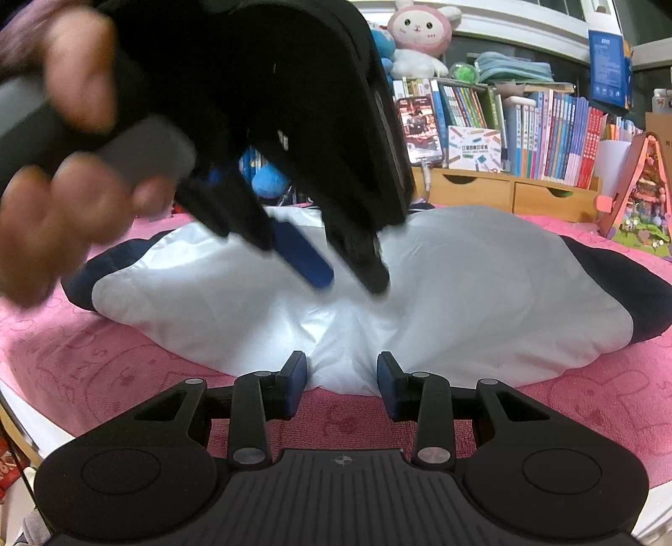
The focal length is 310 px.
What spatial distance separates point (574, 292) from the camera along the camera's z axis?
0.510 feet

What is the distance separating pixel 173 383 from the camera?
0.506ft

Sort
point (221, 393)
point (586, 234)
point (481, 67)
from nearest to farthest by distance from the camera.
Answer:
1. point (221, 393)
2. point (586, 234)
3. point (481, 67)

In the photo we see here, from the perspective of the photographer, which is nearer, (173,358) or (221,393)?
(221,393)

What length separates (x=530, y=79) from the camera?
522mm

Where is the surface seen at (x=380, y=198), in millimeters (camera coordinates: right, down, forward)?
(11, -27, 91)

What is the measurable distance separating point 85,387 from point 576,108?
3.041 ft

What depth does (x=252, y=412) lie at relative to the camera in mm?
72

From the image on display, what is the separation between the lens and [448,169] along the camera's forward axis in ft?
1.910

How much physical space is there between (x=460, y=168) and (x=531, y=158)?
175 mm

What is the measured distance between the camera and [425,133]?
0.583 meters

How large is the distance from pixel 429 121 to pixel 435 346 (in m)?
0.592

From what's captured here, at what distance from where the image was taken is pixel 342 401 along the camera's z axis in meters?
0.152

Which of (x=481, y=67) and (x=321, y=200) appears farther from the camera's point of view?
(x=481, y=67)

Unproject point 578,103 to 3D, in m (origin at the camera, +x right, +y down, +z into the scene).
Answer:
(0.556, -0.436, 0.484)

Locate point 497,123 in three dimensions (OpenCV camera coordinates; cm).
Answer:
(34.5, -36.7, 57.0)

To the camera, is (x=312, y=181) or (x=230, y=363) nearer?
(x=312, y=181)

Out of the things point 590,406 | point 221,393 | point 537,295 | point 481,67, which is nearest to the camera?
point 221,393

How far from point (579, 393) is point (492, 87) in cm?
68.9

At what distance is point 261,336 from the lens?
0.162m

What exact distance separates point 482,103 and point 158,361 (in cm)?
75.3

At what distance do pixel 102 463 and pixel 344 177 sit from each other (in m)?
0.095

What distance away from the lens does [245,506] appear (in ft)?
0.135
